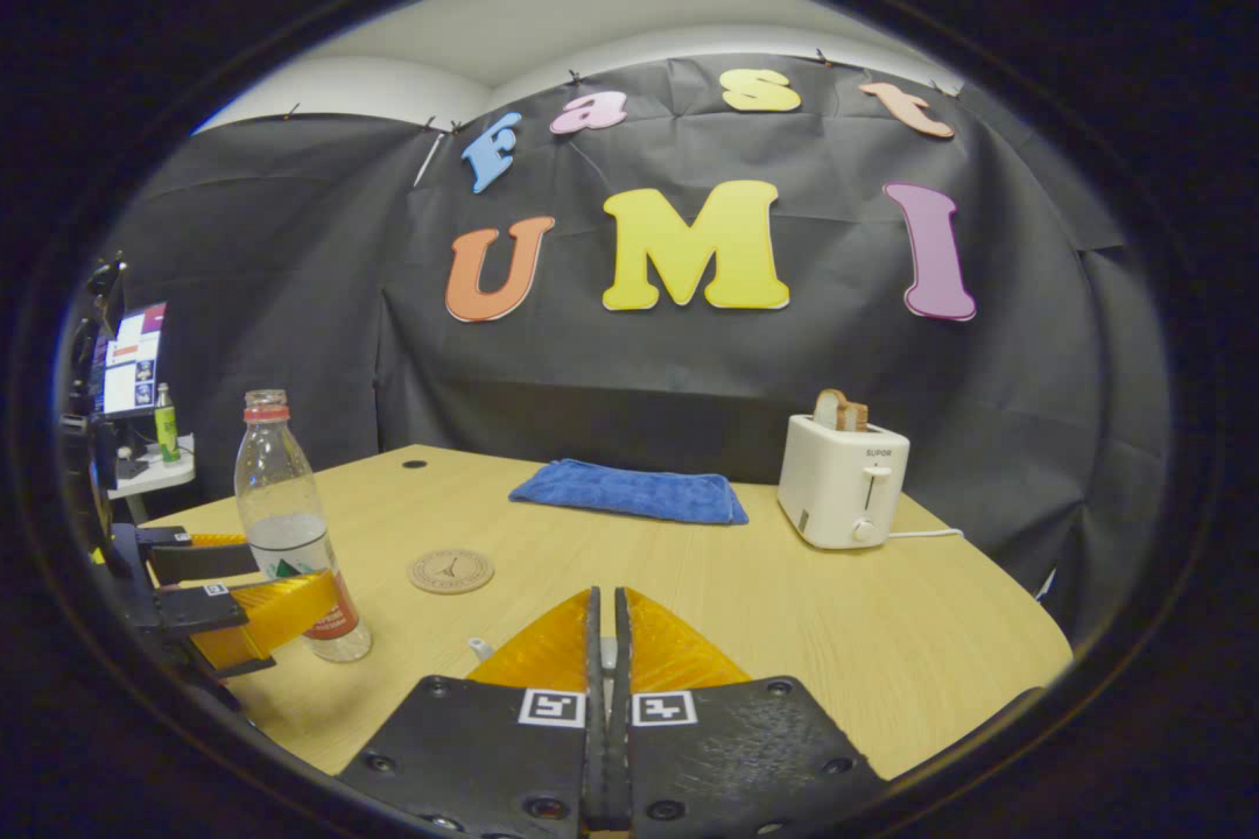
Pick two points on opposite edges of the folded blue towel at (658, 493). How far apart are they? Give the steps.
Real span ≈ 35.7 cm
Edges: (526, 480), (739, 502)
Apparent span = √((739 - 526)² + (502 - 480)²) = 214 px
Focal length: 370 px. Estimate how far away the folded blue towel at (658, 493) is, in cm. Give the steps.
Distance from the camera = focal length × real span / apparent span = 370 × 35.7 / 214 = 61.7 cm
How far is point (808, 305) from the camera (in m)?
0.54
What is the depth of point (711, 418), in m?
0.65
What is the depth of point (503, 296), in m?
0.80
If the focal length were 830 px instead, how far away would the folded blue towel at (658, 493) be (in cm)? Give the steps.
Distance from the camera = focal length × real span / apparent span = 830 × 35.7 / 214 = 138.5 cm
